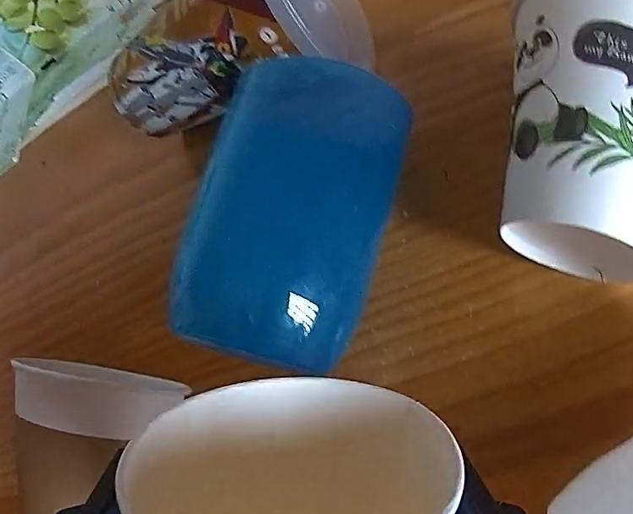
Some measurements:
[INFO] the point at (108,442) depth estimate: 155mm.
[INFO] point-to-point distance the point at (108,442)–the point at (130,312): 96mm.
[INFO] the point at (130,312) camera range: 242mm.
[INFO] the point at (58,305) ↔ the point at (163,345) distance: 88mm.
